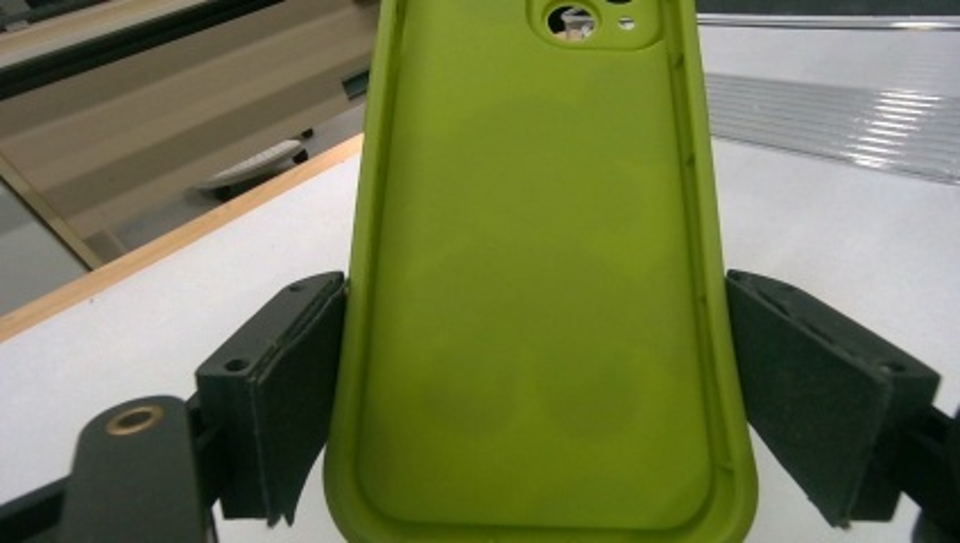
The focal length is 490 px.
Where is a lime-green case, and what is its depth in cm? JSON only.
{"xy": [542, 424], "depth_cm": 8.7}
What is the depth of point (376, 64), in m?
0.11
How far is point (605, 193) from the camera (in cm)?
9.9
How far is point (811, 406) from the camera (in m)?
0.07
